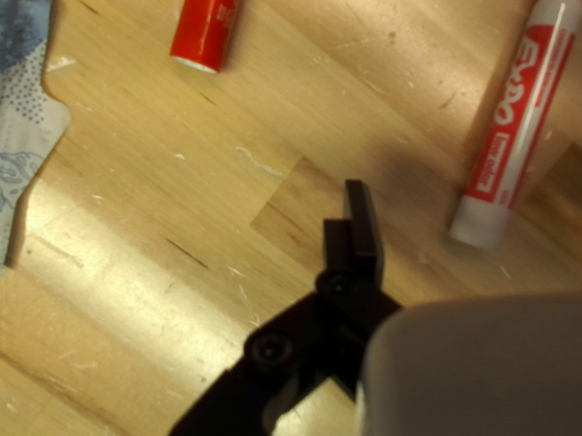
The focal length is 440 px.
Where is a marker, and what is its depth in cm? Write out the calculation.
Location: (521, 113)
Endpoints: (498, 104), (544, 121)
Size in pixels = sqrt((544 - 498)^2 + (121 - 104)^2) = 49 px
Actual size: about 1.7 cm
Depth = focal length * actual size / size in pixels = 440 * 1.7 / 49 = 15.3 cm
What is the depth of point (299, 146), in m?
0.172
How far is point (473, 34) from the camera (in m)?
0.168
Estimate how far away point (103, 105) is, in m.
0.169
